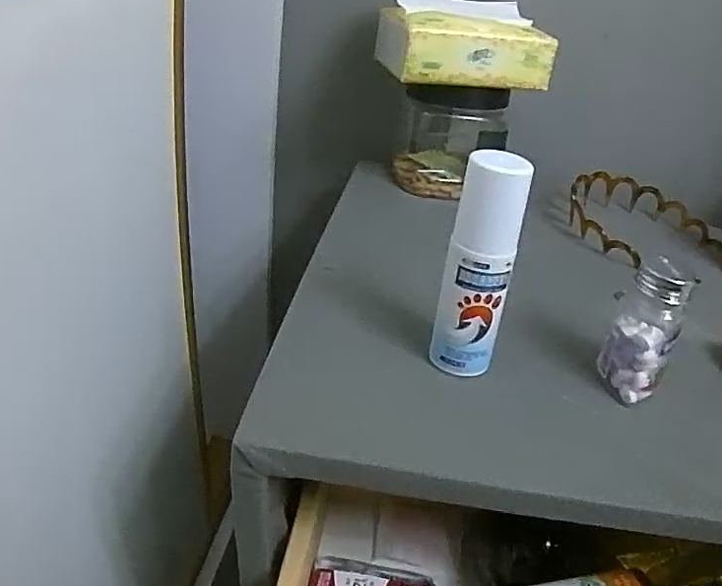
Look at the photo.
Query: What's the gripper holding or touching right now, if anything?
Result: No gripper is visible in the photo, and nothing appears to be held.
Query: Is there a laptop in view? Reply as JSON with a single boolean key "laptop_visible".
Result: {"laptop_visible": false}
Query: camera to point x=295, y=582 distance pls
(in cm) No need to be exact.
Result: The image puts point x=295, y=582 at a depth of 37 cm.
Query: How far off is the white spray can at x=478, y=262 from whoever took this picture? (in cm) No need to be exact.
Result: From the viewpoint of this photo, the white spray can at x=478, y=262 is 37 cm away.
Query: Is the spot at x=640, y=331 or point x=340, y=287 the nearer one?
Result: In this photo, of the spot at x=640, y=331 and point x=340, y=287, the one closer to the camera is the spot at x=640, y=331.
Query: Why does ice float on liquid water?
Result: Ice is less dense than liquid water because its molecules spread out into an open crystal structure when it freezes.
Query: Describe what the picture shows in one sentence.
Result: A grey-covered table holds a white bottle with a footprint logo, a small glass jar of pale pieces, a brown scalloped band and a yellow tissue box on top of a clear jar, with an open drawer below.
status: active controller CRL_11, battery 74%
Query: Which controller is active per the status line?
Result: CRL_11
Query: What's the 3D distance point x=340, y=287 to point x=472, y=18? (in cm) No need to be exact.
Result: The segment joining point x=340, y=287 and point x=472, y=18 has a length of 27 cm.
